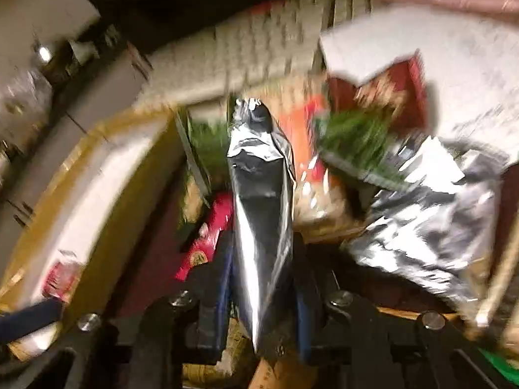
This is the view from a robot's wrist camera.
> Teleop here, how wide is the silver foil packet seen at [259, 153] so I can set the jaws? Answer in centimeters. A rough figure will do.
2 centimeters
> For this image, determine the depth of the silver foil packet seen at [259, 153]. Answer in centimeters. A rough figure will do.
11 centimeters
